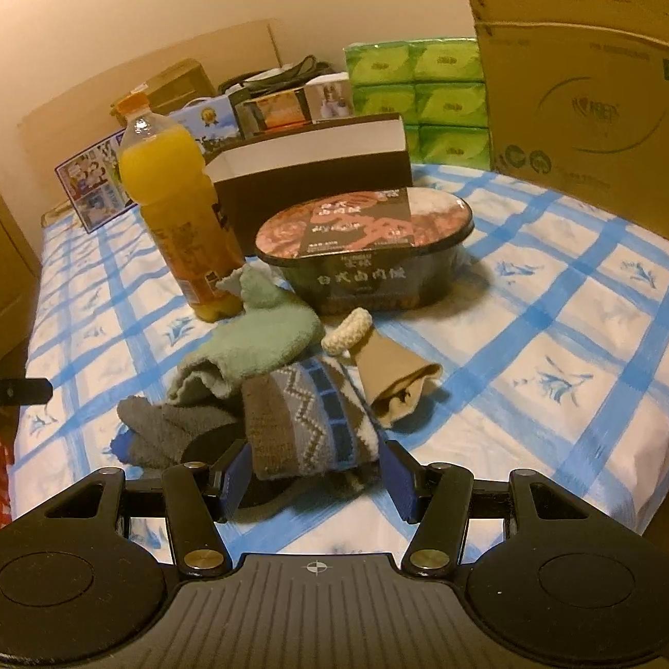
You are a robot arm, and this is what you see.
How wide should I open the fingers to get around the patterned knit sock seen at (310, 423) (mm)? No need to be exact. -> 78 mm
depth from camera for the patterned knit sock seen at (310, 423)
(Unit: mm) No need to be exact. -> 233 mm
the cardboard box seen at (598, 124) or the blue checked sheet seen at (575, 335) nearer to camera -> The blue checked sheet
